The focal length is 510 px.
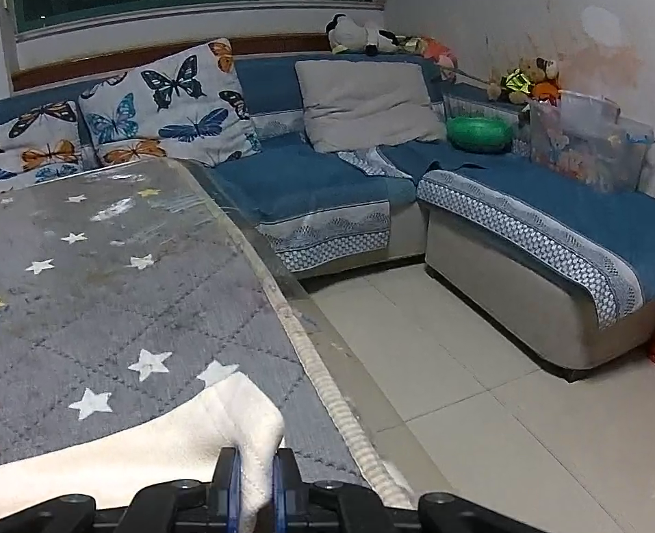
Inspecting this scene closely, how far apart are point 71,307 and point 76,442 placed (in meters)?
0.130

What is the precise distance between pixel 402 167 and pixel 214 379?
61.93 inches

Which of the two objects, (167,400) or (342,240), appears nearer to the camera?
(167,400)

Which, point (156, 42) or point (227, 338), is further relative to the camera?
point (156, 42)

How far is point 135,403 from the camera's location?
224mm

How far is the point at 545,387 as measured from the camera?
1.228 m

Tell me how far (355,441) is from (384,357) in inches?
45.39

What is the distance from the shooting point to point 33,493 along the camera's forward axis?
0.453 feet

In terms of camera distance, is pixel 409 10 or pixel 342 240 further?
pixel 409 10

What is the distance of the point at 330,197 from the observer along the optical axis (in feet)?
5.136

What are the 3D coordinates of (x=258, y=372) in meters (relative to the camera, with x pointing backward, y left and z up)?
(-0.249, 0.034, -0.053)

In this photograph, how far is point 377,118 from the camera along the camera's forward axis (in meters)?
2.046

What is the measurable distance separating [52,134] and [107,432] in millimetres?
1745

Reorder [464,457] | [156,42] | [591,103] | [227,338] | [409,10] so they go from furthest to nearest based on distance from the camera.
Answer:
1. [409,10]
2. [156,42]
3. [591,103]
4. [464,457]
5. [227,338]

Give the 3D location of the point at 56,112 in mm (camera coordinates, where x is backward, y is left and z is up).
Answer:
(-1617, 960, 600)

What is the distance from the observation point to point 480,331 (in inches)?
57.35

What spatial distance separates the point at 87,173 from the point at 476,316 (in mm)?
1230

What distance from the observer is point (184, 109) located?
5.864 feet

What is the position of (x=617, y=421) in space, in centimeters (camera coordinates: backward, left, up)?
(-110.7, -75.5, -35.9)

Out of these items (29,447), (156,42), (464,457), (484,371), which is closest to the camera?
(29,447)

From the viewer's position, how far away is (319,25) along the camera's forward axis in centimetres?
263.8

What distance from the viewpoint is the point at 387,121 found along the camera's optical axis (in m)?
2.046

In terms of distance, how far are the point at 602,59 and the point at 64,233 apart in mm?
1967
